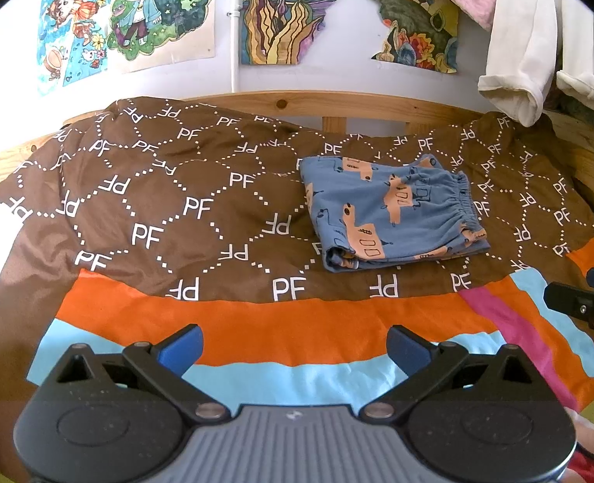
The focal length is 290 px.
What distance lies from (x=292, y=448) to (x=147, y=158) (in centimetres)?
35.9

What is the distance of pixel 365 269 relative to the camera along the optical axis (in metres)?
0.284

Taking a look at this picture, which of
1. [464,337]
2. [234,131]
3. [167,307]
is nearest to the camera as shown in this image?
[464,337]

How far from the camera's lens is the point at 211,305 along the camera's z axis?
0.809 feet

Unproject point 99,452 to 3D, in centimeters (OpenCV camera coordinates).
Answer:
(-3.9, 4.1, 3.5)

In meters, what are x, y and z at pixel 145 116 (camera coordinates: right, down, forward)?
(-0.234, -0.197, 0.371)

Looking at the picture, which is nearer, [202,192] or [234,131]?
[202,192]

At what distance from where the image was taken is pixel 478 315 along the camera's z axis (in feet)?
0.777

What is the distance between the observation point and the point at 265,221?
33.7cm

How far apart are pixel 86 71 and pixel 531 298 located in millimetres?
907

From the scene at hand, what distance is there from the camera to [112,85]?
0.481 m

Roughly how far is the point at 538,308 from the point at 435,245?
0.145 m

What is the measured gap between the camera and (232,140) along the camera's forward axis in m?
0.411

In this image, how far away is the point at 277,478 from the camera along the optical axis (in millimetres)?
38

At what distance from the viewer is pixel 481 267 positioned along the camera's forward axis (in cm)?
29.7

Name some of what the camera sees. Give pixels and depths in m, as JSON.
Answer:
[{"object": "bedspread", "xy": [167, 205], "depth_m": 0.287}, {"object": "pants", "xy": [392, 213], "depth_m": 0.307}]

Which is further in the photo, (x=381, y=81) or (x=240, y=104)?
(x=381, y=81)

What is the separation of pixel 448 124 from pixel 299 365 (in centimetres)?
59.3
